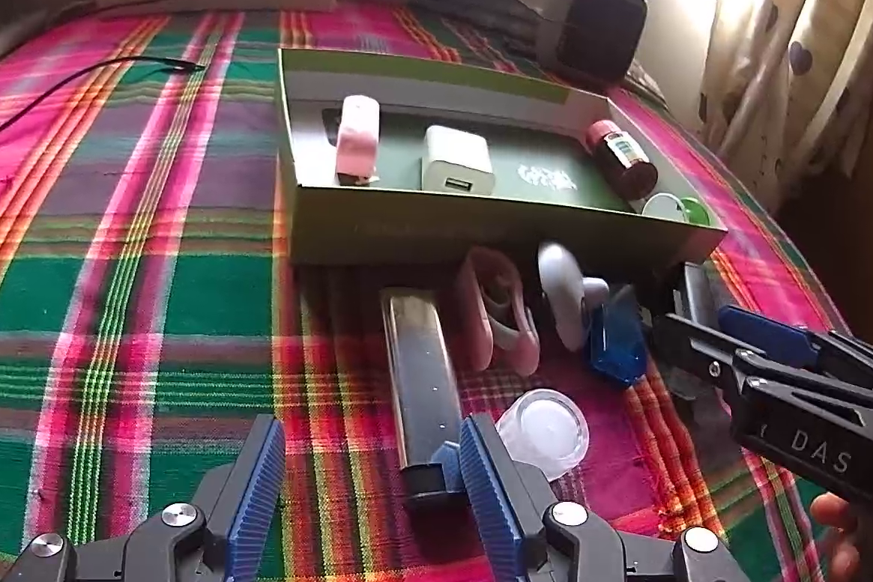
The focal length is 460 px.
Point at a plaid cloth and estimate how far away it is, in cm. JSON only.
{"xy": [52, 326], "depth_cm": 13.3}
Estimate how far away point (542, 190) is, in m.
0.239
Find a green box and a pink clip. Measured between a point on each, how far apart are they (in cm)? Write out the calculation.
Green box: at (384, 231), depth: about 16.1 cm
Pink clip: at (497, 319), depth: about 16.0 cm
Offset across the image: about 5.0 cm
Depth offset = 16.1 - 16.0 = 0.1 cm
Total distance = sqrt(offset across the image^2 + depth offset^2) = sqrt(5.0^2 + 0.1^2) = 5.0 cm
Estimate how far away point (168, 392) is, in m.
0.129
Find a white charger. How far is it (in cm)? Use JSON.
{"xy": [455, 163], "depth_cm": 19.8}
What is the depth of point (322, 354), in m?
0.149
